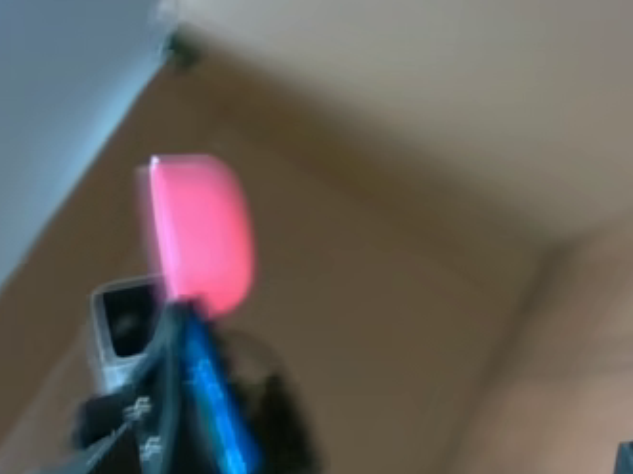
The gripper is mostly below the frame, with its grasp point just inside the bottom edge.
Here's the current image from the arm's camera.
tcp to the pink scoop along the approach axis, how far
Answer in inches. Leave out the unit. 6.1
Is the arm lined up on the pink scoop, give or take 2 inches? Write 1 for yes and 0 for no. 0
